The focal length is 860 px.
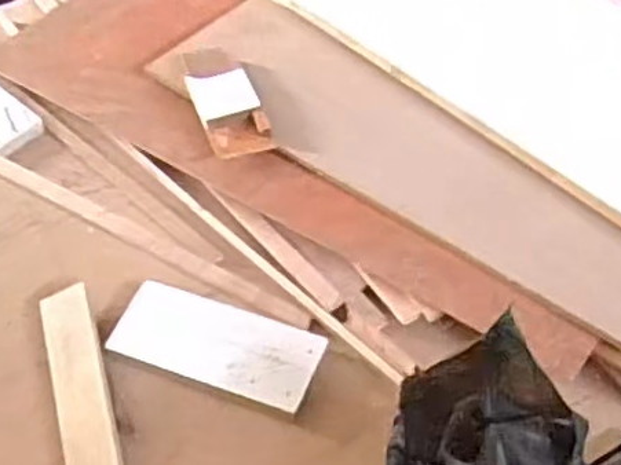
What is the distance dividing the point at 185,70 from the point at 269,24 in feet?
0.386

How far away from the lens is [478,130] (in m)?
0.926

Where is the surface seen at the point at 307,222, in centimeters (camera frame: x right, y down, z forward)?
(-0.3, -1.1, 89.9)

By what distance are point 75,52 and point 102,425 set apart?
52.3cm

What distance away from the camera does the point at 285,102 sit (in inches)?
39.35

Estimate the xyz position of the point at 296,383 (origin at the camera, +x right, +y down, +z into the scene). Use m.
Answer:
(-0.013, 0.140, 0.800)

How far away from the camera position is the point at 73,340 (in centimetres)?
83.5

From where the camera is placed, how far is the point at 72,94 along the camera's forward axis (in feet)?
3.490

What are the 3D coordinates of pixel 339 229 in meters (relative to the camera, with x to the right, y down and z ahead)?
(0.030, -0.004, 0.885)

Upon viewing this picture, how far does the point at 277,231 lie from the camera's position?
2.976 ft

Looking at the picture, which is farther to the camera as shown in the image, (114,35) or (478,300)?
(114,35)

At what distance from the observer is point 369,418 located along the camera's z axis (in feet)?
2.566

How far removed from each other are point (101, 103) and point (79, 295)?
0.944ft

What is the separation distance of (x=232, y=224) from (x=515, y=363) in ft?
1.272

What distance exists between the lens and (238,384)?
80.3 centimetres

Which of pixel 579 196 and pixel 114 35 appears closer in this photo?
pixel 579 196

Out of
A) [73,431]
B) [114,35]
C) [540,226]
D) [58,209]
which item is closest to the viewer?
[73,431]

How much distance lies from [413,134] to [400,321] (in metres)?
0.235

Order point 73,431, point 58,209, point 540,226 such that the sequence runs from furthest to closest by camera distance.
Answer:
point 58,209 > point 540,226 > point 73,431

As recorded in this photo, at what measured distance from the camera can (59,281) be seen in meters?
0.936

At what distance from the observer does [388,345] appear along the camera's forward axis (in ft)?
2.705

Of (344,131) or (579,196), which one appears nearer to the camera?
(579,196)

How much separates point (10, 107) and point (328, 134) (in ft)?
1.308
